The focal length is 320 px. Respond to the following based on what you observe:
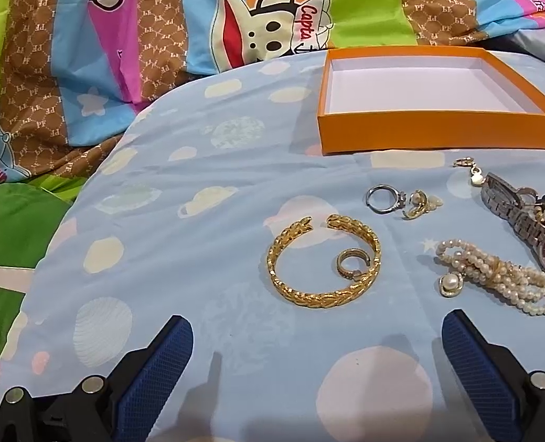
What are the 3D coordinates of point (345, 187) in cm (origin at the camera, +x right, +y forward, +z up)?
(4.7, 20.6, 2.2)

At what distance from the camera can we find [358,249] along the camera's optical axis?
6.46 inches

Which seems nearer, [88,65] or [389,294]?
[389,294]

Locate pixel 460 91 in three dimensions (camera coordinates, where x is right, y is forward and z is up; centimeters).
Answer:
(19.6, 28.2, 14.1)

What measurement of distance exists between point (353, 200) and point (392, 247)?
0.144 feet

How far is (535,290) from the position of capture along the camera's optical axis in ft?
0.378

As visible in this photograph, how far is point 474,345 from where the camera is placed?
79mm

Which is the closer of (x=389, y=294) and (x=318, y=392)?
(x=318, y=392)

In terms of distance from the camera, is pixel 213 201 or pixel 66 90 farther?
pixel 66 90

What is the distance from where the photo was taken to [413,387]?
10.9 cm

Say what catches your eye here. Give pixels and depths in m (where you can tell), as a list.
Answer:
- small gold ring [350, 261]
- empty orange box [441, 132]: 0.205 m
- silver ring [381, 200]
- gold earring [420, 203]: 0.180 m
- gold bangle [323, 263]
- silver watch [538, 229]: 0.130 m

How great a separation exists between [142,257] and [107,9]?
59.5 centimetres

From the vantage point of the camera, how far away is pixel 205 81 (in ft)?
1.486

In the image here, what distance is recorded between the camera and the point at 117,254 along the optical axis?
0.209 meters

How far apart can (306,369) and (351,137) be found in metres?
0.165

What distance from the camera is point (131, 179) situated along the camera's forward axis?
0.918 feet

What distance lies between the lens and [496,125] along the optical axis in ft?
0.617

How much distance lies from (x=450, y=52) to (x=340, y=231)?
0.321 metres
